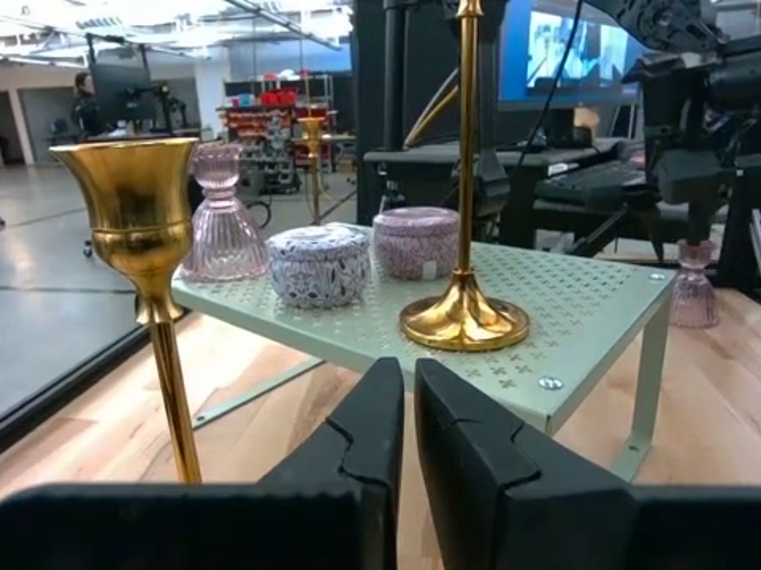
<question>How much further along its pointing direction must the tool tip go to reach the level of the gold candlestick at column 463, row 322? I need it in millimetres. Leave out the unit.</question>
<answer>134</answer>
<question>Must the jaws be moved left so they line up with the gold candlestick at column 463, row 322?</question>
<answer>No.</answer>
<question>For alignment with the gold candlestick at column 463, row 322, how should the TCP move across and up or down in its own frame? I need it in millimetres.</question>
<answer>39 to the right; 45 down</answer>
